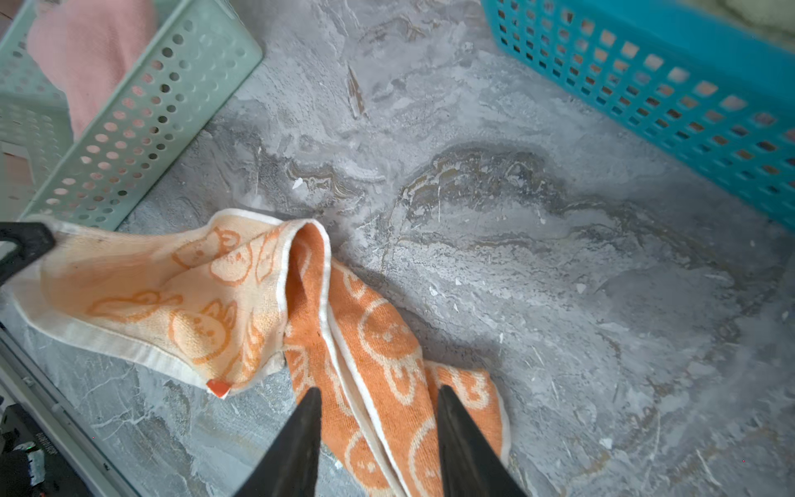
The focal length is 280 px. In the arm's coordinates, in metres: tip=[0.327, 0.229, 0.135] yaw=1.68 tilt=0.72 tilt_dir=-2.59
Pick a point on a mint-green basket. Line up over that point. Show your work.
Mint-green basket: pixel (84, 180)
Where the gripper would land: (433, 343)
Error right in the image ≈ -0.336 m
Error up in the image ≈ 0.144 m
Image right, in the arm's axes = (cos(yaw), sin(yaw)) = (cos(1.68), sin(1.68)) = (-0.109, 0.994)
Image up, in the arm's axes = (-sin(yaw), cos(yaw)) = (-0.994, -0.109)
Move = error right × image right + error up × image up = -0.336 × (-0.109, 0.994) + 0.144 × (-0.994, -0.109) = (-0.107, -0.350) m
Goal = tip + move = (0.327, 0.229) + (-0.107, -0.350) = (0.220, -0.121) m
Distance to move = √((-0.107)² + (-0.350)²) = 0.366 m
Lined up to begin with (within 0.02 m)? 0.366 ≥ 0.02, so no
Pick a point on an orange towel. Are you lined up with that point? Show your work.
Orange towel: pixel (197, 304)
Where the gripper would land: (433, 343)
Error right in the image ≈ -0.183 m
Error up in the image ≈ 0.027 m
Image right, in the arm's axes = (cos(yaw), sin(yaw)) = (cos(1.68), sin(1.68)) = (-0.109, 0.994)
Image up, in the arm's axes = (-sin(yaw), cos(yaw)) = (-0.994, -0.109)
Move = error right × image right + error up × image up = -0.183 × (-0.109, 0.994) + 0.027 × (-0.994, -0.109) = (-0.007, -0.185) m
Goal = tip + move = (0.327, 0.229) + (-0.007, -0.185) = (0.320, 0.044) m
Distance to move = √((-0.007)² + (-0.185)²) = 0.185 m
Lined up (within 0.02 m)? 0.185 ≥ 0.02, so no
